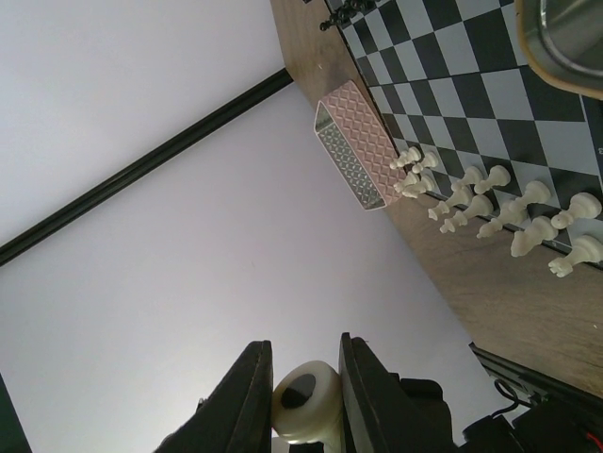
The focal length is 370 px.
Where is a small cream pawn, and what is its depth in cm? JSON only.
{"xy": [480, 207], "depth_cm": 30.8}
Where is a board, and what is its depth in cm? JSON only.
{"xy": [457, 93], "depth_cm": 26.2}
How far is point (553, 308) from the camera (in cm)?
34.7
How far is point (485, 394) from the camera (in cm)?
72.9
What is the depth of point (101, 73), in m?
0.604
